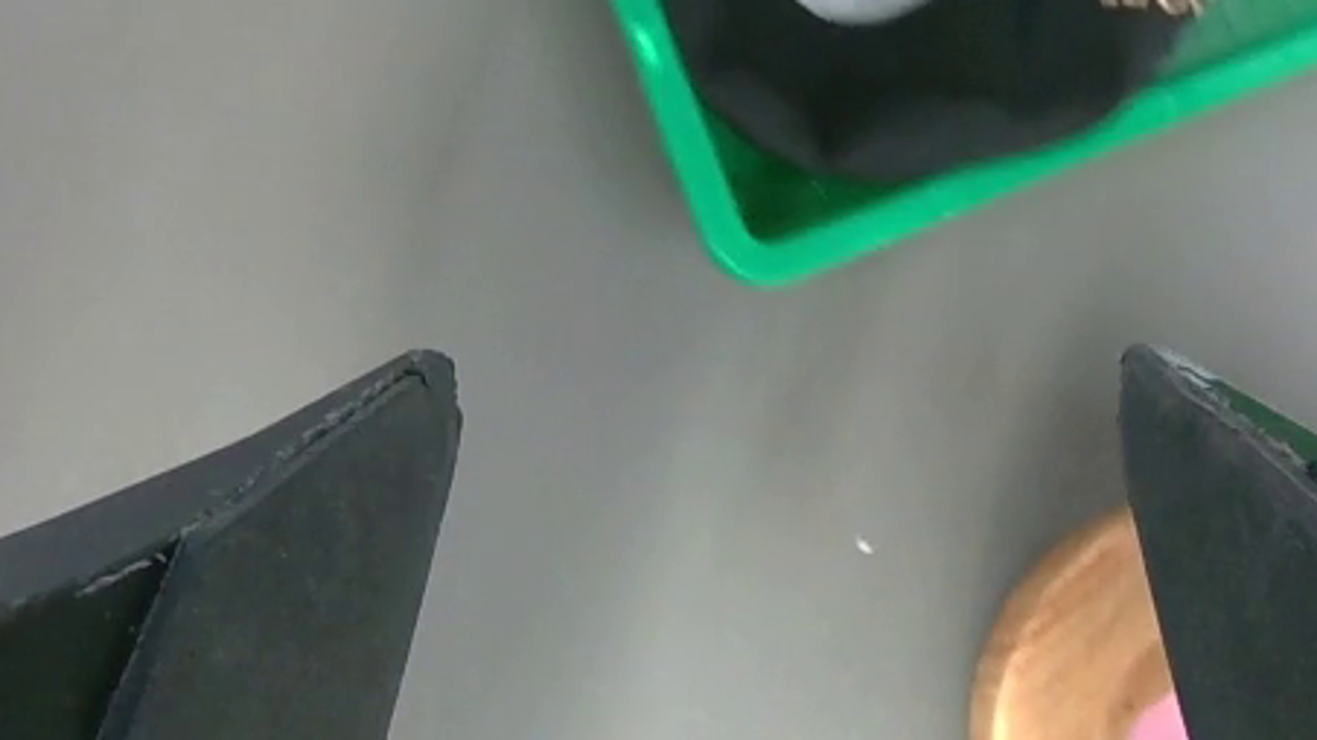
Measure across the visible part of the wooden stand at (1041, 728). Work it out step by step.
True size ≈ 5.2 cm
Endpoints: (971, 735), (1136, 719)
Size in the image = √((1136 − 971)² + (735 − 719)²) = 166 px
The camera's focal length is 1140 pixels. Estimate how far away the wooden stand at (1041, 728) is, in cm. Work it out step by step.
Distance from the camera = focal length × true size ÷ size in the image = 1140 × 5.2 ÷ 166 = 35.7 cm
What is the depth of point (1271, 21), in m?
0.41
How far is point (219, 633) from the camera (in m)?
0.09
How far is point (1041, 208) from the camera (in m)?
0.39
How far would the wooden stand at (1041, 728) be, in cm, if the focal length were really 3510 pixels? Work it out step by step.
Distance from the camera = focal length × true size ÷ size in the image = 3510 × 5.2 ÷ 166 = 110.0 cm
